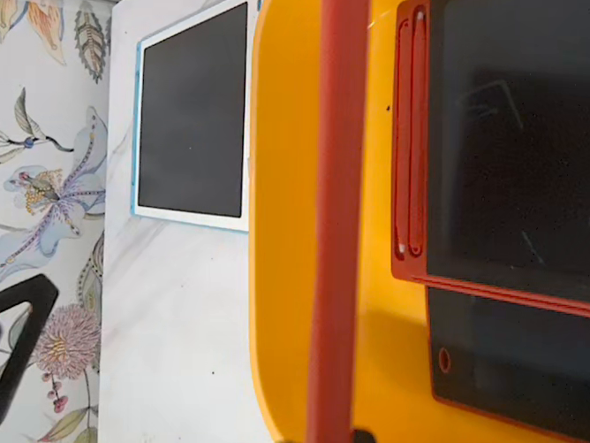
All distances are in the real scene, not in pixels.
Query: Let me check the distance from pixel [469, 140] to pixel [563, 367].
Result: Approximately 0.098 m
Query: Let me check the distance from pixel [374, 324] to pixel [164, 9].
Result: Approximately 0.422 m
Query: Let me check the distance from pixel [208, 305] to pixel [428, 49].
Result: Approximately 0.319 m
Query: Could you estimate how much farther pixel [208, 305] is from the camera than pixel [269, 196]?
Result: Approximately 0.198 m
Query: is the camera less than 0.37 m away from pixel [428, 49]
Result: Yes
